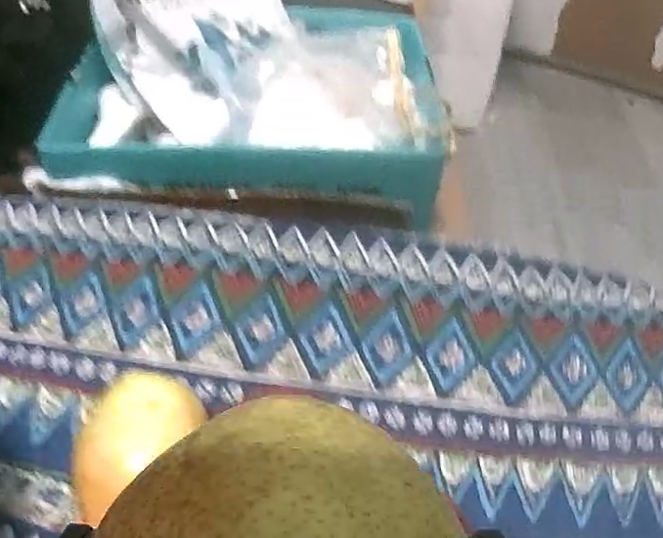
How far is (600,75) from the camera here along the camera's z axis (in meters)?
1.50

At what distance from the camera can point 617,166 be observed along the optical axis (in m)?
1.20

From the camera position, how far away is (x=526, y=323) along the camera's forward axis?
0.34 metres

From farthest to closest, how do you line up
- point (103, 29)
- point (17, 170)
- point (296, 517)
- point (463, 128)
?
point (463, 128), point (17, 170), point (103, 29), point (296, 517)

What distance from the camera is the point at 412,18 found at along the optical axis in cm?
68.2

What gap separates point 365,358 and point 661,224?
0.99m

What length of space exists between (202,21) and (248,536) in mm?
542

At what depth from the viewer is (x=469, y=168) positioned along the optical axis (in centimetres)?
111.5

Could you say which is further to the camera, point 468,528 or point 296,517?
point 468,528

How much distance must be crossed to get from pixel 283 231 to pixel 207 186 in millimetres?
167

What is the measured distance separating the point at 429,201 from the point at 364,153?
3.07 inches

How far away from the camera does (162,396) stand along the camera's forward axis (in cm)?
24.1

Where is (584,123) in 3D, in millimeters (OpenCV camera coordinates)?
(591, -361, 1310)

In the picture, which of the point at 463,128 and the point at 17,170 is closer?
the point at 17,170

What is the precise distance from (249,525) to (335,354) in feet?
0.83

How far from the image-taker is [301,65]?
511 millimetres

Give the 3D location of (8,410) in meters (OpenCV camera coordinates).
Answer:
(-0.176, 0.072, 0.288)

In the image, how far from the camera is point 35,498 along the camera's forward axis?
258 mm

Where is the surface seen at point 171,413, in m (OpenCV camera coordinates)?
(-0.066, 0.059, 0.238)

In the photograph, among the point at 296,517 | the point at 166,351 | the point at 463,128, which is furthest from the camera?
the point at 463,128

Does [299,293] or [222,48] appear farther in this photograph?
[222,48]

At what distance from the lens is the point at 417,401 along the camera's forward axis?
31.4 cm

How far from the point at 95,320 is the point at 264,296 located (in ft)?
0.33
